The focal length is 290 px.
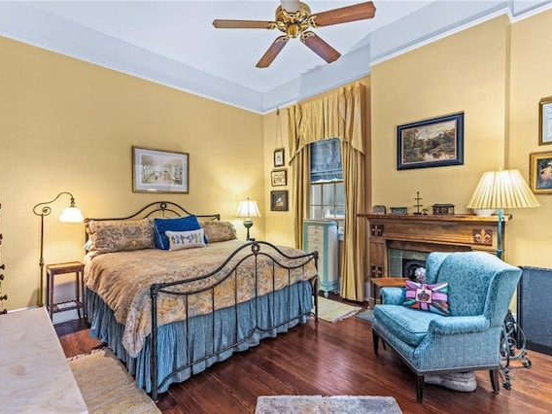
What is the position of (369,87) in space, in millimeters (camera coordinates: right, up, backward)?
(1353, 1713, -4169)

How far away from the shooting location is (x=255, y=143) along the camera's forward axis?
5.77m

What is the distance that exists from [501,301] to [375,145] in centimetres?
249

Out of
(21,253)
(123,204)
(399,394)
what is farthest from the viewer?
(123,204)

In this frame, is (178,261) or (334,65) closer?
(178,261)

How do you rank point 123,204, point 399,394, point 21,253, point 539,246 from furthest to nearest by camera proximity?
point 123,204 > point 21,253 > point 539,246 > point 399,394

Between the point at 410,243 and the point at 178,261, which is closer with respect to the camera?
the point at 178,261

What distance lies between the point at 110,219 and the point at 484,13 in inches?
197

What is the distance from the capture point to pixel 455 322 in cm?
198

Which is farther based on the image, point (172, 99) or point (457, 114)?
point (172, 99)

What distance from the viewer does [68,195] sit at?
366cm

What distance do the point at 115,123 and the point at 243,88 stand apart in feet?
7.97

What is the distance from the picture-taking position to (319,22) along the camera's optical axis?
2.53 meters

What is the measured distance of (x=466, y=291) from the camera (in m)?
2.30

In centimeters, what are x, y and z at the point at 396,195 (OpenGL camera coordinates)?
(158, 14, -376)

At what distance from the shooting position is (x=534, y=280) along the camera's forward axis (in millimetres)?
2683

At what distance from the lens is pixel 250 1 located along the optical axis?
126 inches

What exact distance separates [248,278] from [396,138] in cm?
259

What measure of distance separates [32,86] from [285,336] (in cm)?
400

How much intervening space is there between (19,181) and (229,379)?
3.16 m

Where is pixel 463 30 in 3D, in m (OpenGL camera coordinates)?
(2.05, 1.93, -3.15)

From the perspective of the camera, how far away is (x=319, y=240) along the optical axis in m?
4.51

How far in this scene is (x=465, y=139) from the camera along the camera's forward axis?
3.15 meters
